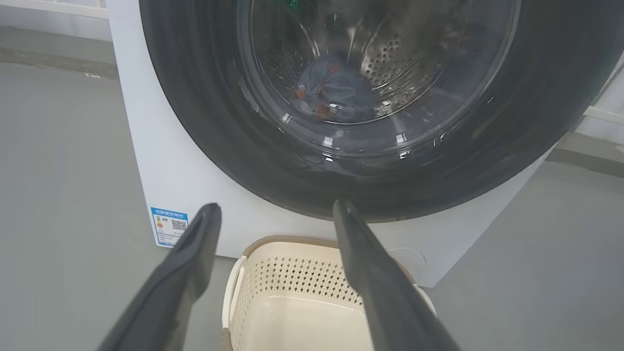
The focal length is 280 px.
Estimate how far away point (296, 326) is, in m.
0.49
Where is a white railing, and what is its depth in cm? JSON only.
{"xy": [47, 7], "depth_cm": 100.5}
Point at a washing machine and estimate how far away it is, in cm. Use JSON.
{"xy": [340, 80], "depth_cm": 45.8}
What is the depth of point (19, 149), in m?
0.69
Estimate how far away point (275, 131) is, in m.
0.37
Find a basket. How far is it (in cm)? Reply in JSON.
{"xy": [294, 322], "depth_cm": 49.2}
